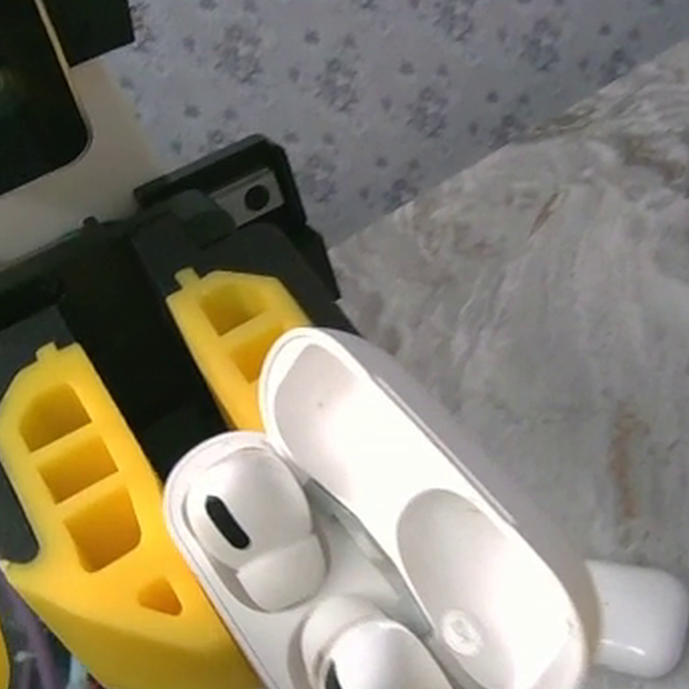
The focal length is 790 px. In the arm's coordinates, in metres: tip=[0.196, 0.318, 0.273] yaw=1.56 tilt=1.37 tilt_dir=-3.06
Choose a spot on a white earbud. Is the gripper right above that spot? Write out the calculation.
White earbud: pixel (248, 513)
Spot straight below the gripper: (389, 628)
Offset right in the picture ≈ -0.015 m
Offset up in the picture ≈ 0.015 m
Picture right, in the arm's axes = (cos(yaw), sin(yaw)) = (cos(1.56), sin(1.56)) = (0.011, 1.000)
Picture up, in the arm's axes = (-sin(yaw), cos(yaw)) = (-1.000, 0.011)
Move = offset right × picture right + offset up × picture up = -0.015 × (0.011, 1.000) + 0.015 × (-1.000, 0.011) = (-0.015, -0.015) m
Target = tip + move = (0.196, 0.318) + (-0.015, -0.015) = (0.181, 0.303) m
Length of the move = √((-0.015)² + (-0.015)²) = 0.021 m
Lined up (within 0.02 m)? 0.021 ≥ 0.02, so no
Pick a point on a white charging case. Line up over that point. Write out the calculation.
White charging case: pixel (426, 533)
Spot straight below the gripper: (389, 628)
Offset right in the picture ≈ 0.006 m
Offset up in the picture ≈ 0.010 m
Picture right, in the arm's axes = (cos(yaw), sin(yaw)) = (cos(1.56), sin(1.56)) = (0.011, 1.000)
Picture up, in the arm's axes = (-sin(yaw), cos(yaw)) = (-1.000, 0.011)
Move = offset right × picture right + offset up × picture up = 0.006 × (0.011, 1.000) + 0.010 × (-1.000, 0.011) = (-0.010, 0.006) m
Target = tip + move = (0.196, 0.318) + (-0.010, 0.006) = (0.186, 0.324) m
Length of the move = √((-0.010)² + 0.006²) = 0.012 m
Lined up already (within 0.02 m)? 0.012 < 0.02, so yes
